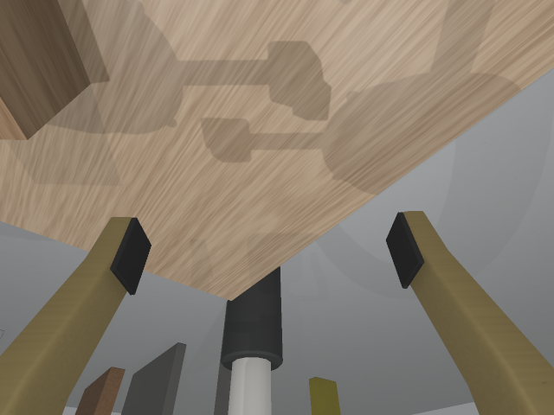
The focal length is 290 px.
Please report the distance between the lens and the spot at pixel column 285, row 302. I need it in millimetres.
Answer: It's about 1687 millimetres away.
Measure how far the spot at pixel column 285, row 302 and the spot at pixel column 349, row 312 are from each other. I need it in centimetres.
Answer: Somewhere around 42.3 centimetres.
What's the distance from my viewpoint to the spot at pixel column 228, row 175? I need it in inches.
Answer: About 8.0 inches from the camera.
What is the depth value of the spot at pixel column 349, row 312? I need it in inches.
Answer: It's about 70.6 inches away.
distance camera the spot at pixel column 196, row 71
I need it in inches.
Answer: It's roughly 6.1 inches from the lens.
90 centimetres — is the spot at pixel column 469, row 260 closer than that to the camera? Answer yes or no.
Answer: No
